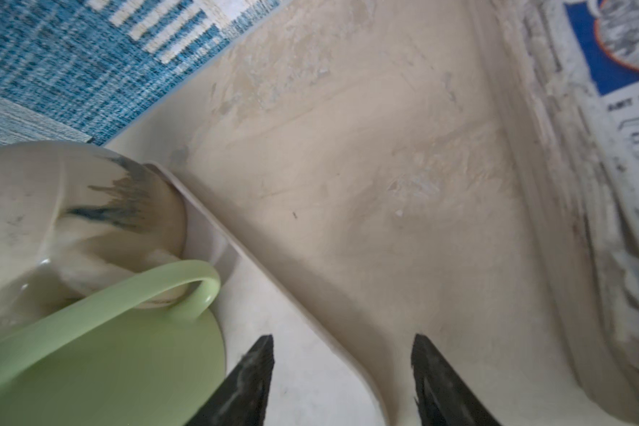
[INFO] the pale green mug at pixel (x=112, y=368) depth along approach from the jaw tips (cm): 0.9
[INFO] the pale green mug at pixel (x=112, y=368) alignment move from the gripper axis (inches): 4.1 left, 0.8 down
